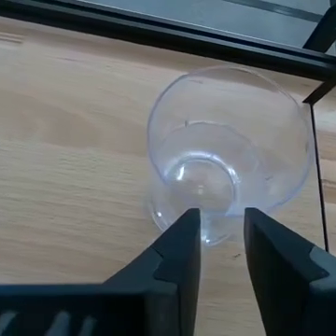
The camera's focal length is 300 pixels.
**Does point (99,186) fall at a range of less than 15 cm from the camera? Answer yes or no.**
No.

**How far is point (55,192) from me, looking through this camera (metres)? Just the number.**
0.202

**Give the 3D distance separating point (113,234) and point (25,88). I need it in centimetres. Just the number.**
12.8

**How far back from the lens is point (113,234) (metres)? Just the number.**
0.194

